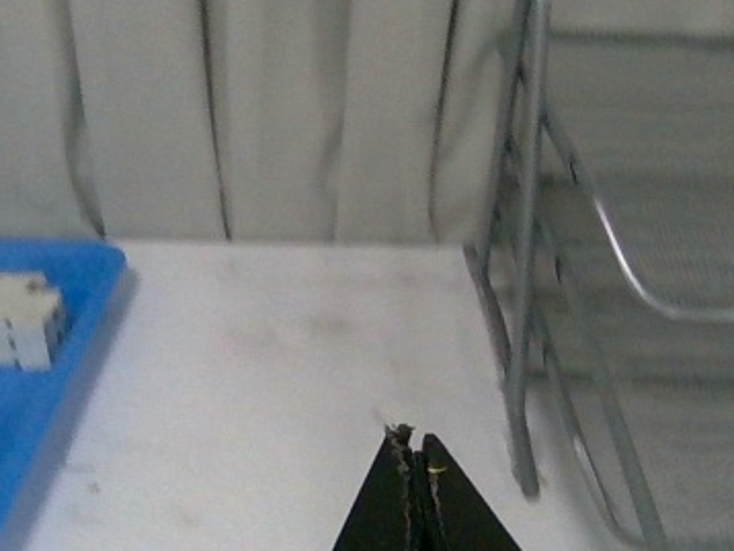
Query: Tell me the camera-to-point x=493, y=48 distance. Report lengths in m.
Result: 0.580 m
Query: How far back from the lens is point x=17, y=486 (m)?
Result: 0.395 m
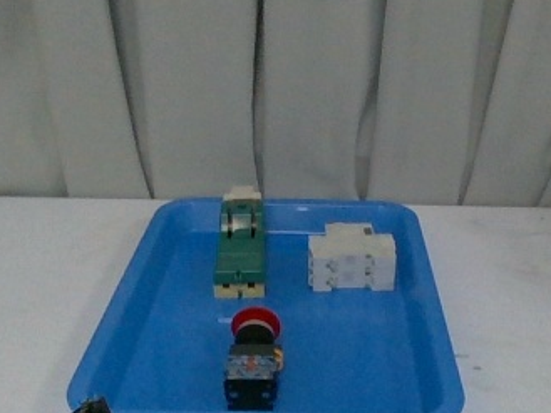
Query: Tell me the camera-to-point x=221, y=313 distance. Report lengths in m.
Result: 0.573 m
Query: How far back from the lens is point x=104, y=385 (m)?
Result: 0.465 m
